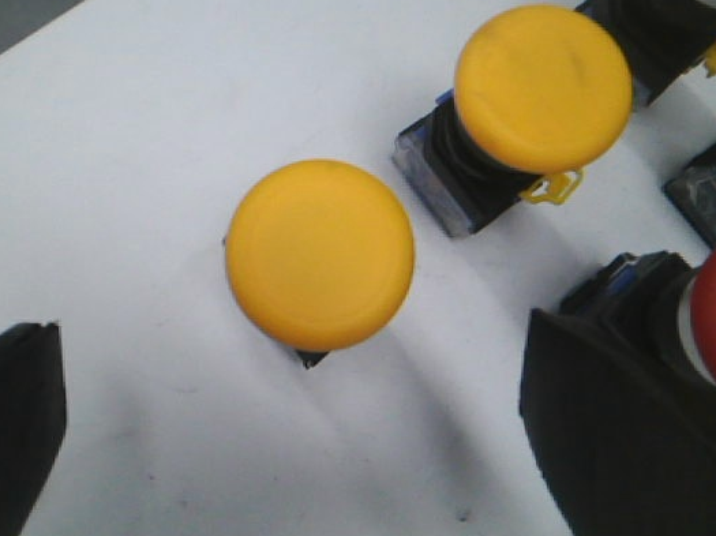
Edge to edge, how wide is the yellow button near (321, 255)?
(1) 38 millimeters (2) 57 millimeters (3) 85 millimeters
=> (1) 38 millimeters
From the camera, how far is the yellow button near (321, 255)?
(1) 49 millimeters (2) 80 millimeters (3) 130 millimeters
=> (3) 130 millimeters
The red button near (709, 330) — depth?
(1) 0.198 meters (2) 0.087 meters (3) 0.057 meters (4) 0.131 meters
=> (4) 0.131 meters
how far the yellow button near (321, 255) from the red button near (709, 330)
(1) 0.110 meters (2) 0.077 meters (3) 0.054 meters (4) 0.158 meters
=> (2) 0.077 meters
